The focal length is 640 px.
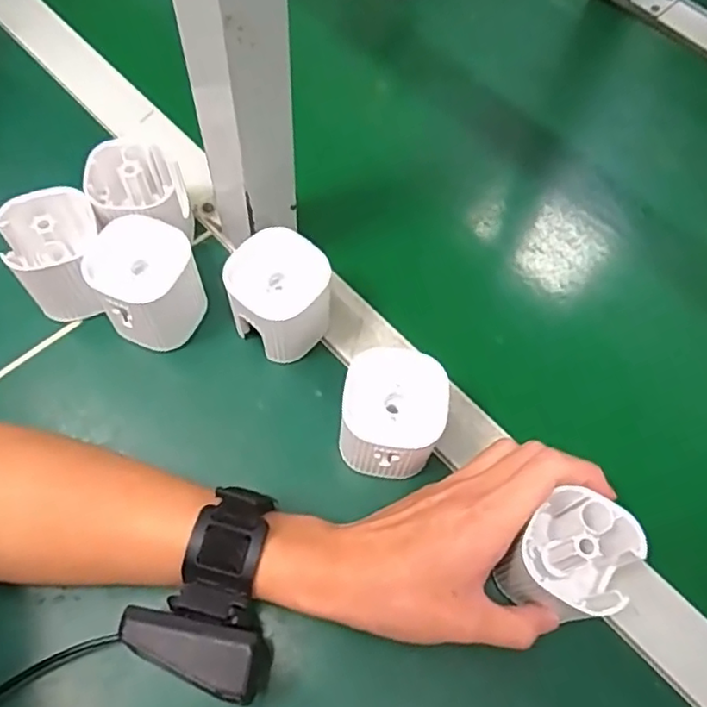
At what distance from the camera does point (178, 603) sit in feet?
1.005

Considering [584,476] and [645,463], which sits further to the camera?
[645,463]

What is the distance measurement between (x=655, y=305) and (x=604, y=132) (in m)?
0.163

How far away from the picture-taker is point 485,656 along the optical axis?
12.92 inches

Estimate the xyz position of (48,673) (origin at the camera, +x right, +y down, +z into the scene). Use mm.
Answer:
(-155, 163, 323)

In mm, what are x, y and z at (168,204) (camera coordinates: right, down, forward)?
(-112, -90, 385)

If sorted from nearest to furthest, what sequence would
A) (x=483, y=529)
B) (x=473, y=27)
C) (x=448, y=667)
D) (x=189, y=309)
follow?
(x=483, y=529) < (x=448, y=667) < (x=189, y=309) < (x=473, y=27)

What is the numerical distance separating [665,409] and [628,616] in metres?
0.198

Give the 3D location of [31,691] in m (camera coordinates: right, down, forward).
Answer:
(-0.162, 0.170, 0.319)

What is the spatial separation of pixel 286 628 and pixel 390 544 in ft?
0.260

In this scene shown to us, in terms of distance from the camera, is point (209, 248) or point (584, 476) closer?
point (584, 476)

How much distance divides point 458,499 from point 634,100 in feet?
1.389

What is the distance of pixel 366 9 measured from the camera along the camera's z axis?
58.1cm

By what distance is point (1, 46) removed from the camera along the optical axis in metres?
0.522

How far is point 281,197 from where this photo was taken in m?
0.395

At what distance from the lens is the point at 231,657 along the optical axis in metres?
0.294

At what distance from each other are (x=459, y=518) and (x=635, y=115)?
0.420 meters

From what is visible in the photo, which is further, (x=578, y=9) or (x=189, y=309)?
(x=578, y=9)

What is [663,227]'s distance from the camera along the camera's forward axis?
0.480 m

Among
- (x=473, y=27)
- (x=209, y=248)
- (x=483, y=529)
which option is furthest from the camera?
(x=473, y=27)

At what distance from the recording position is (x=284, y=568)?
0.303 metres

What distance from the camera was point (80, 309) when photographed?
0.406 meters

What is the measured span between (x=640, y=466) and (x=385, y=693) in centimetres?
28.0
